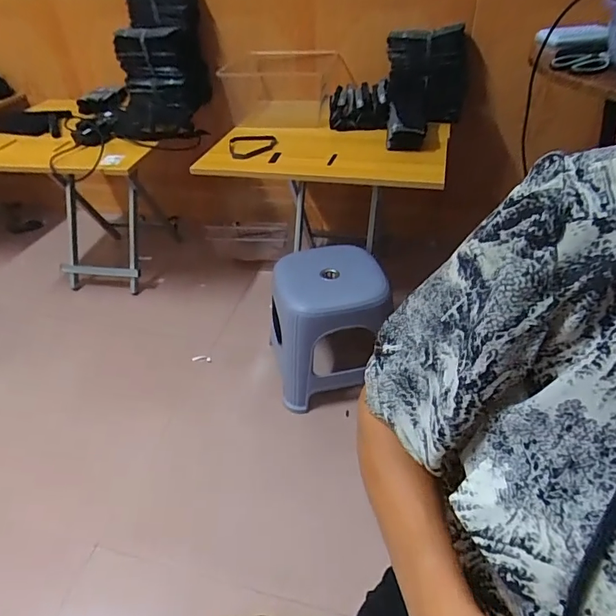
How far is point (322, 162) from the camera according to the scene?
1.066 meters

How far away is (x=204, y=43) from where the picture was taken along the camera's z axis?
57.03 inches

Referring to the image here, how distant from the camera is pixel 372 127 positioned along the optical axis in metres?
1.236

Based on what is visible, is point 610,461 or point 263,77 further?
point 263,77

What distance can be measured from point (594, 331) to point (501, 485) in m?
0.092

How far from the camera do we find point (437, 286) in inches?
11.05

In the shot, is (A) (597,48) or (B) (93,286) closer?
(A) (597,48)

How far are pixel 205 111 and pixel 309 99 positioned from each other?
0.323 m

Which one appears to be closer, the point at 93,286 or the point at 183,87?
the point at 183,87

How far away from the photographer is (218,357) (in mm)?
1308

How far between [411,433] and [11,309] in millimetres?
1621

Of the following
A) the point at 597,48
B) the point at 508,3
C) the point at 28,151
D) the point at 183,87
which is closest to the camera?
the point at 597,48

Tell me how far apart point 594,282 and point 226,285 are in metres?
1.507

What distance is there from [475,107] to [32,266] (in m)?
1.505

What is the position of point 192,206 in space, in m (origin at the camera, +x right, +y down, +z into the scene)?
(-0.451, -0.396, 1.776)

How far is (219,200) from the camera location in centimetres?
174.6

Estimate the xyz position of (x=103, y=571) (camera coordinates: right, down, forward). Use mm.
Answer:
(-432, 558, 962)

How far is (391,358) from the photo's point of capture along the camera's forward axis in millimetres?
329

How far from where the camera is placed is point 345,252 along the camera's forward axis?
1.137 m

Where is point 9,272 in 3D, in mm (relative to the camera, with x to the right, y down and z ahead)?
(-1006, -121, 1531)

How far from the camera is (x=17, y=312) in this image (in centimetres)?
153.3

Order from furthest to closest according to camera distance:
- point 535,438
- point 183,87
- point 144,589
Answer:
point 183,87
point 144,589
point 535,438

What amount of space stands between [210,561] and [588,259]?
1140 millimetres
